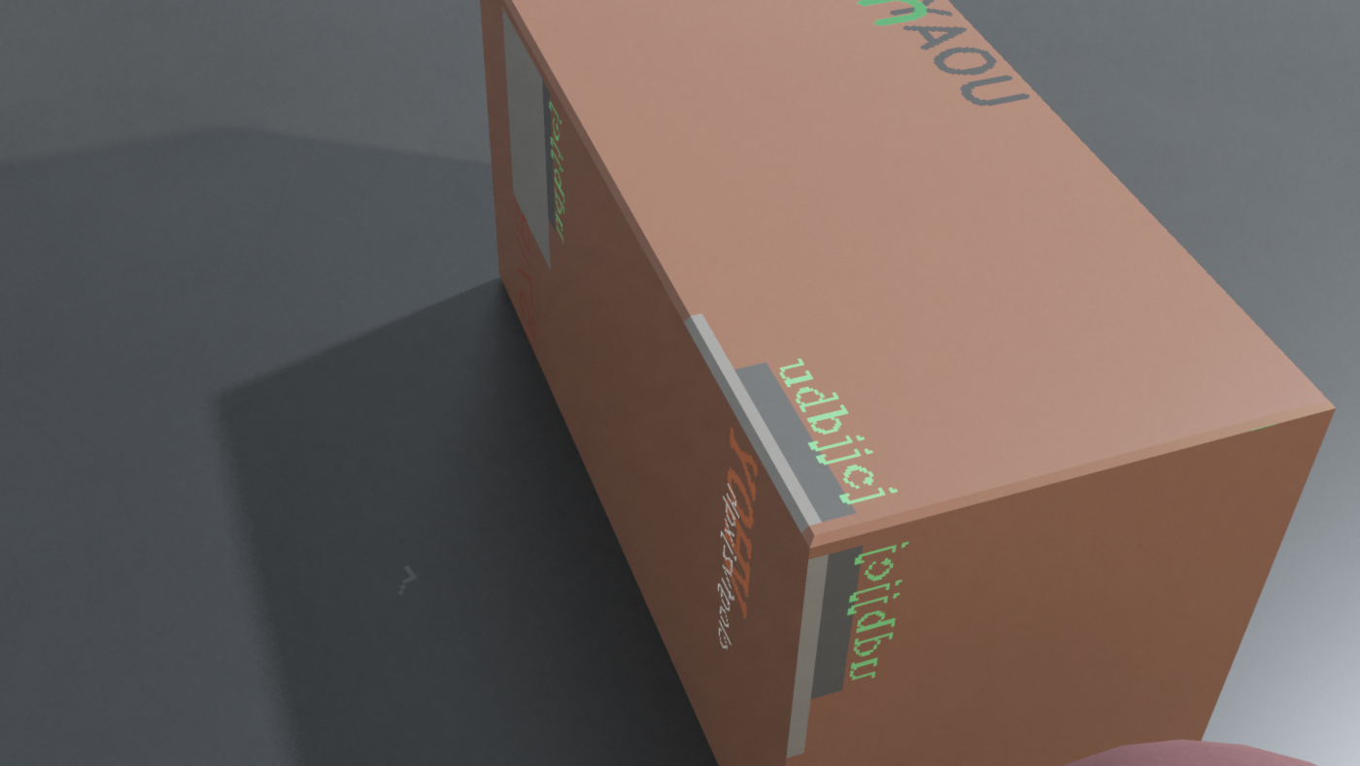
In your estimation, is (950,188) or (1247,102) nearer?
(950,188)

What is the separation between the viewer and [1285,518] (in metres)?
0.191

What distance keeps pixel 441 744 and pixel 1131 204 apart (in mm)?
116

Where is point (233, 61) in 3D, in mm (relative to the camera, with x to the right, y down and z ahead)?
(-96, -69, 349)

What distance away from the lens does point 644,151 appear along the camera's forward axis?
0.212m

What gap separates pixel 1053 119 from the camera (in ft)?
0.721

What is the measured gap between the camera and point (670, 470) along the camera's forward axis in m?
0.209

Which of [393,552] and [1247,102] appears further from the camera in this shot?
[1247,102]

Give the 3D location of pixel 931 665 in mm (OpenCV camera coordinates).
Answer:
(29, 32, 185)

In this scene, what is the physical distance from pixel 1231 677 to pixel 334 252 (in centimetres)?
17.2

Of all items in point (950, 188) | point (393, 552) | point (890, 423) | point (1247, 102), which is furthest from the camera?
point (1247, 102)

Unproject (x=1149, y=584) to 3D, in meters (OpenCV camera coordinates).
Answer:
(0.055, 0.024, 0.190)

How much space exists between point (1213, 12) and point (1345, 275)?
0.097m

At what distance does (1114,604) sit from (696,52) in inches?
3.80

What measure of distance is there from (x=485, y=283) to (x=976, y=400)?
13.7 centimetres

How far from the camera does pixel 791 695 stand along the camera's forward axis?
0.591 ft

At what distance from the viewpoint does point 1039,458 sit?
6.76 inches

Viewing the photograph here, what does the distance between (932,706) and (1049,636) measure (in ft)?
0.053

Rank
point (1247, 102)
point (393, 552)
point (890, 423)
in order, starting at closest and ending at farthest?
point (890, 423)
point (393, 552)
point (1247, 102)

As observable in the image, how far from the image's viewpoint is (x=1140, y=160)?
1.079 ft

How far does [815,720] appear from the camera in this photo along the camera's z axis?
18.4 cm

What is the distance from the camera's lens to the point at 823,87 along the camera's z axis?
0.224 metres
